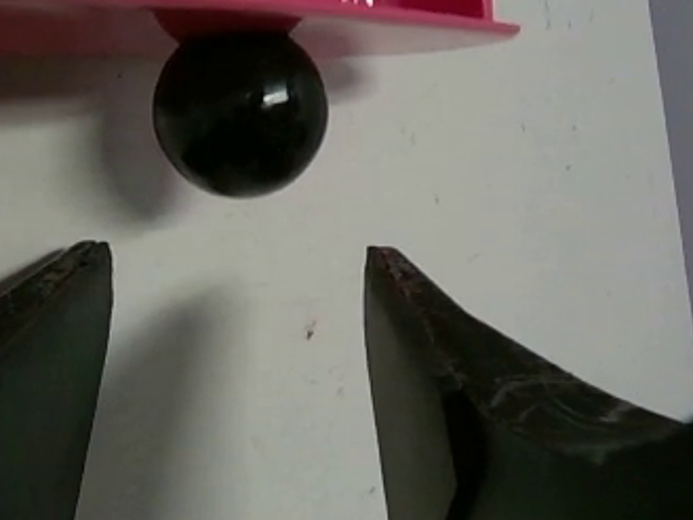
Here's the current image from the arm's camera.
The distance from the camera to point x=15, y=342 is 0.094 m.
In this image, the depth of point x=611, y=363 is roughly 0.412 m.
Point x=335, y=310 lies at roughly 0.221 m from the camera.
Measured from the camera, the farther of point x=517, y=9 and point x=196, y=118 is point x=517, y=9.
Comparing how far point x=116, y=407 and point x=426, y=405 are from the camera, the nearer is point x=426, y=405.
